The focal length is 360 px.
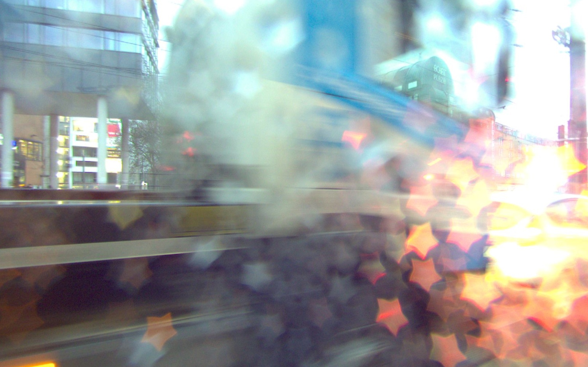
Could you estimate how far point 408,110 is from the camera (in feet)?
6.22

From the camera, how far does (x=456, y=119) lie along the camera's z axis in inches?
81.5

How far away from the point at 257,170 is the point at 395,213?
865mm

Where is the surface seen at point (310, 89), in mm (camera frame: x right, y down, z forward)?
(66, -359, 1434)

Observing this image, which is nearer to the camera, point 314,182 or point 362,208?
point 314,182

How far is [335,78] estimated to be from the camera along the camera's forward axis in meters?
1.51

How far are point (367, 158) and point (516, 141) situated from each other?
1.13 meters

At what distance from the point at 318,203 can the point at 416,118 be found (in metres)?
0.79

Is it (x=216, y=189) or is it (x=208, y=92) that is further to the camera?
(x=208, y=92)

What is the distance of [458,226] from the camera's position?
2149 mm

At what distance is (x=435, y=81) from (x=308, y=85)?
0.97m

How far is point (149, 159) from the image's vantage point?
2592 millimetres

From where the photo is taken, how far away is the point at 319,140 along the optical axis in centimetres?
145

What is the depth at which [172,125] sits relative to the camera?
6.85 feet

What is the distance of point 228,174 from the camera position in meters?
1.69

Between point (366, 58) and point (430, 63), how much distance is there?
1.48 feet

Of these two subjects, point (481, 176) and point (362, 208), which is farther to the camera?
point (481, 176)

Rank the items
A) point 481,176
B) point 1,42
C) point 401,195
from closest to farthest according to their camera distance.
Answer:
1. point 401,195
2. point 481,176
3. point 1,42

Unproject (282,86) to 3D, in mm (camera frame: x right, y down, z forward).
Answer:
(-49, -374, 1434)

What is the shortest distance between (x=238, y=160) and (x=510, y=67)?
5.21 feet

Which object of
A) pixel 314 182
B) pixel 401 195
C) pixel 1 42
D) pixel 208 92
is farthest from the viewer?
pixel 1 42

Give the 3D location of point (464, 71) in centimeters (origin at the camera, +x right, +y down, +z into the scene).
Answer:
(109, -69, 232)

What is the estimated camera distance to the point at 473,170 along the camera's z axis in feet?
7.26
